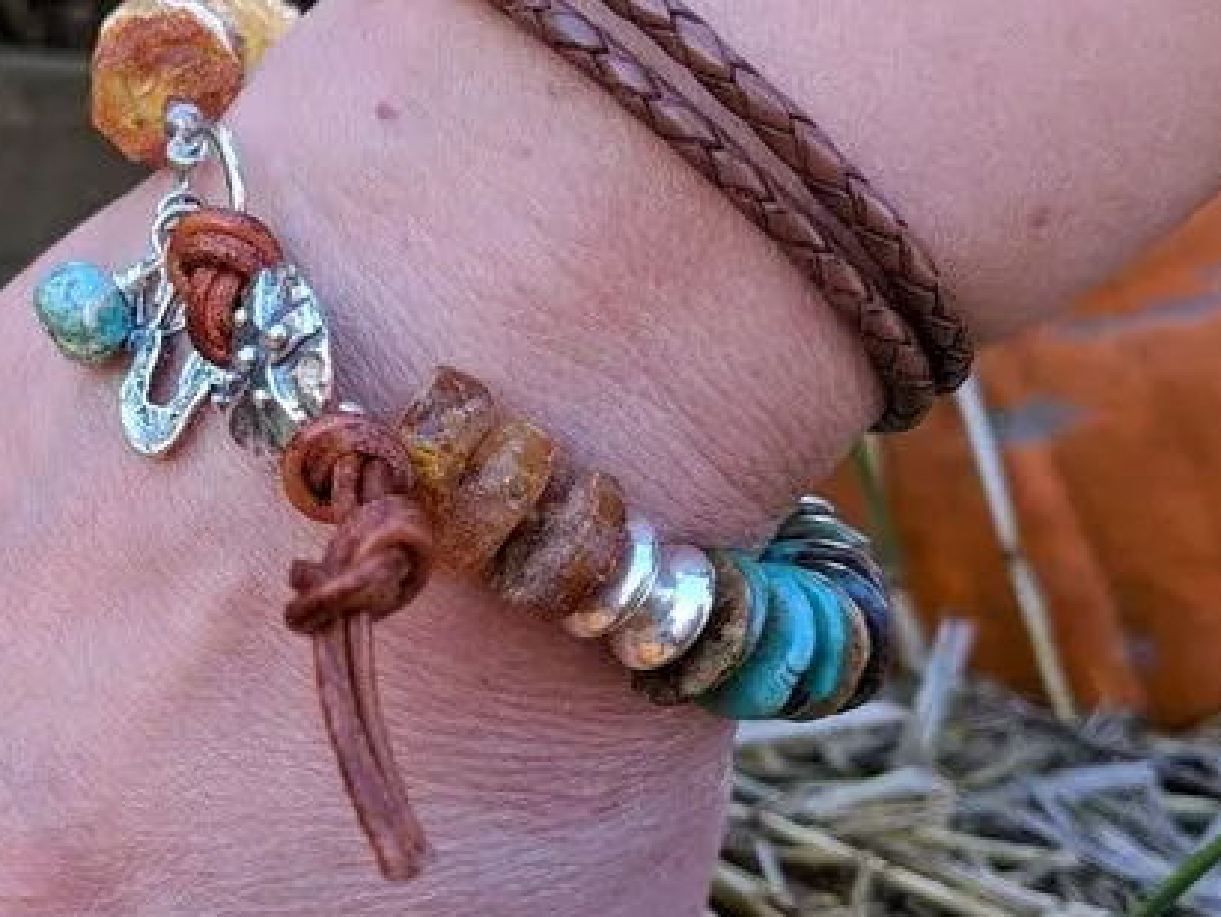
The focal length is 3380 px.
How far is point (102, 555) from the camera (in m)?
0.292
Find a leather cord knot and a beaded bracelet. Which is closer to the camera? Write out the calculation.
Leather cord knot: pixel (352, 599), depth ~ 24.1 cm
Beaded bracelet: pixel (427, 454), depth ~ 26.7 cm
Depths: 24.1 < 26.7
Answer: leather cord knot
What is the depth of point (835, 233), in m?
0.270
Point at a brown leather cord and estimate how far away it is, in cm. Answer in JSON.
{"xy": [680, 135], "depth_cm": 26.7}
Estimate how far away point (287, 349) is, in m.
0.275
